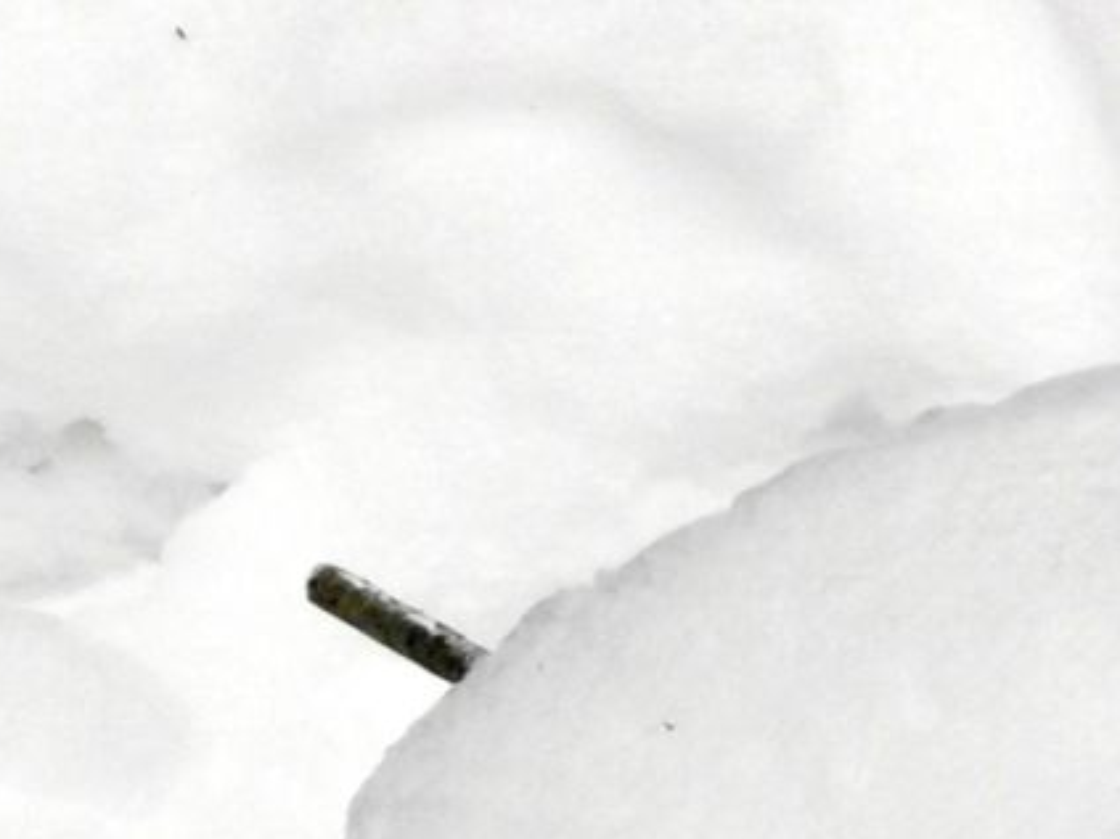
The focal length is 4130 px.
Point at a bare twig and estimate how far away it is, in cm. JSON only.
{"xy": [393, 623], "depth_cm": 77.4}
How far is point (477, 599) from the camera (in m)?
0.81
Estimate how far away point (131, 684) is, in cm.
81.7
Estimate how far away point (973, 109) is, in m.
0.81
